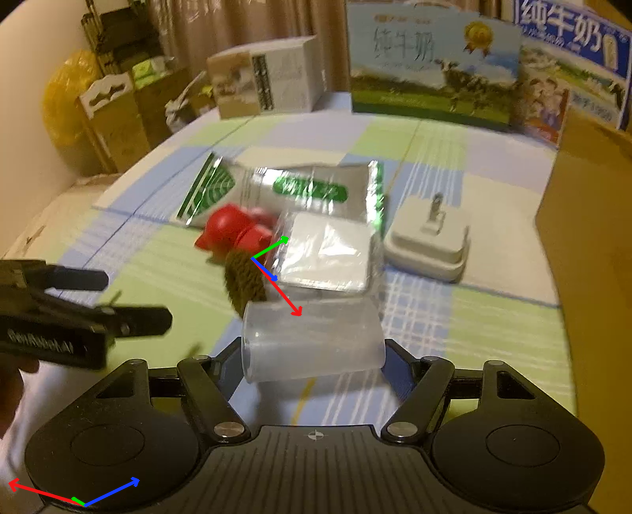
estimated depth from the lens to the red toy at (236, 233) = 0.220 m
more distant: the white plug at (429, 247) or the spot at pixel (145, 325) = the white plug at (429, 247)
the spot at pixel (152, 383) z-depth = 0.080 m
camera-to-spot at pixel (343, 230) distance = 0.204 m
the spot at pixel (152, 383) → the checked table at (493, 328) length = 0.200 m
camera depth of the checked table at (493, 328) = 0.175 m
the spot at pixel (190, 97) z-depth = 0.880 m
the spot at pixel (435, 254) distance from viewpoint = 0.197 m
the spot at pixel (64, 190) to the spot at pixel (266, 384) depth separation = 0.931 m
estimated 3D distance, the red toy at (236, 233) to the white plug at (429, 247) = 0.143 m
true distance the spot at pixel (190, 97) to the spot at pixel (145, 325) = 1.059 m
